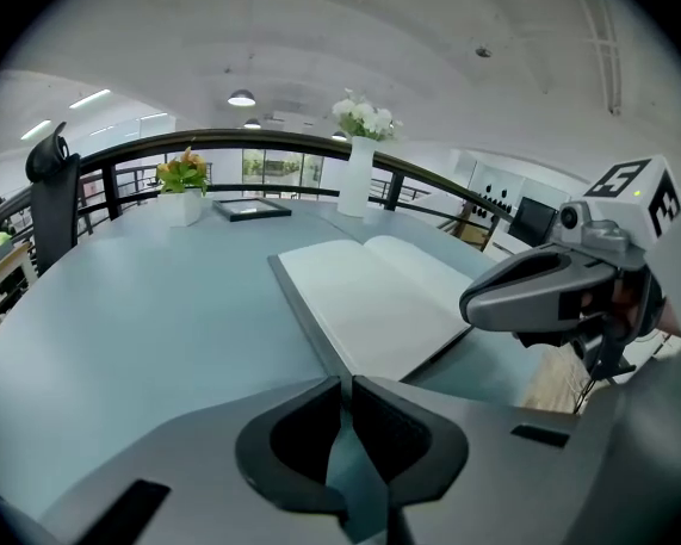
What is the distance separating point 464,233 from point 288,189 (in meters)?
3.784

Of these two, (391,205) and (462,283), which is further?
(391,205)

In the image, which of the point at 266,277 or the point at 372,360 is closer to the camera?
the point at 372,360

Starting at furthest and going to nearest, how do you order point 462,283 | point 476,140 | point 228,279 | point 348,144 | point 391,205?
1. point 476,140
2. point 391,205
3. point 348,144
4. point 462,283
5. point 228,279

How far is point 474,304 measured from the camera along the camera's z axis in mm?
99

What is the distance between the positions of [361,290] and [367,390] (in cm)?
12.2

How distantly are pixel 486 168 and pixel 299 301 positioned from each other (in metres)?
6.290

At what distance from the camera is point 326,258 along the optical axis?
24.9 cm

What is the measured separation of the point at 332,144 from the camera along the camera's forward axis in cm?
70.4

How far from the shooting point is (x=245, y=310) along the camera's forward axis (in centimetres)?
15.1

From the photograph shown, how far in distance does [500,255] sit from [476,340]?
135.2 centimetres

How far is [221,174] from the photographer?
4765 mm

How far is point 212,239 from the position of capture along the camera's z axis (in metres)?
0.265

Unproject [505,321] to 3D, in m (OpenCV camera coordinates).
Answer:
(0.103, 0.029, 0.085)

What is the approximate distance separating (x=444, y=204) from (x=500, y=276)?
3562mm

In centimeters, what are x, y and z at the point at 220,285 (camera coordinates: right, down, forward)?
(-12.9, 1.2, 17.3)

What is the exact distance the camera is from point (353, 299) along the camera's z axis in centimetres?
18.1

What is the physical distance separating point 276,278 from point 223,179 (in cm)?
661.2

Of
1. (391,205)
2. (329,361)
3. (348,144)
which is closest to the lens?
(329,361)

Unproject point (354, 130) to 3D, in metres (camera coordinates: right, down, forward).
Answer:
(0.036, -0.397, 0.434)

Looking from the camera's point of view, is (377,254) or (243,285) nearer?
(243,285)

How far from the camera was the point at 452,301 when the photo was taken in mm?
204

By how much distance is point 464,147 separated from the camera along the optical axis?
304.5 centimetres
